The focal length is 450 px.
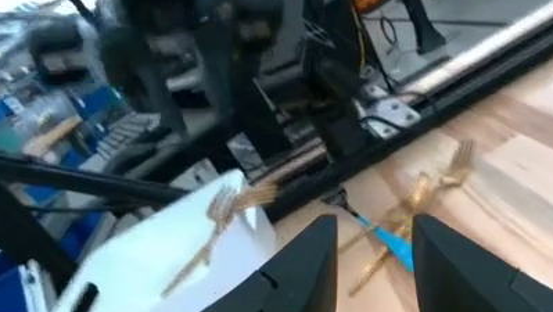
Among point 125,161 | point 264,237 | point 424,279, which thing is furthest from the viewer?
point 125,161

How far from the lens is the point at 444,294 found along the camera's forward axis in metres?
0.078

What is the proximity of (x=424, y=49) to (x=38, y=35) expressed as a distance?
11.747 ft

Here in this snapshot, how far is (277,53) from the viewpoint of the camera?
1.564ft

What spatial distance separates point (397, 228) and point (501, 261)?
12.46 inches

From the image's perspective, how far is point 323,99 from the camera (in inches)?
19.18

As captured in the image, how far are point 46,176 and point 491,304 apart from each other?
500mm

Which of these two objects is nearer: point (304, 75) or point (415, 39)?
point (304, 75)

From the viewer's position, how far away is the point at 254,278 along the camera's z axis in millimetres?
74

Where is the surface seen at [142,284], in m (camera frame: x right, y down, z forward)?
(-0.145, 0.141, 0.515)

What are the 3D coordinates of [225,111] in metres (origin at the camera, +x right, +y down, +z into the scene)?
(-0.036, -0.033, 0.342)

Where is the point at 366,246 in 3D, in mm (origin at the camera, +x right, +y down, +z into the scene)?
(80, 79, 389)

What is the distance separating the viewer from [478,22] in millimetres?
3440

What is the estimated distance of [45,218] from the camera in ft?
1.891

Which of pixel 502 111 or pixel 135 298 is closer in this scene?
pixel 502 111

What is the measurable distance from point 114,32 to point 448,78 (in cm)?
40.4

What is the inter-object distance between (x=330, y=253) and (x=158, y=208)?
0.467 metres

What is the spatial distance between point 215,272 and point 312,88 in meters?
0.210

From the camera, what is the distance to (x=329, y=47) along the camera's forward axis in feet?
1.565

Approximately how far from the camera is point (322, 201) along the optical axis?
503mm

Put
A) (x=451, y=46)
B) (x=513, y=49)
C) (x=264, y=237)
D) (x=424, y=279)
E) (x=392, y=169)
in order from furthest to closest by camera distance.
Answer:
1. (x=451, y=46)
2. (x=513, y=49)
3. (x=392, y=169)
4. (x=264, y=237)
5. (x=424, y=279)

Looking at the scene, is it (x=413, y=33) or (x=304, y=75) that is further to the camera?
(x=413, y=33)

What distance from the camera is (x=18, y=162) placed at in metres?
0.486
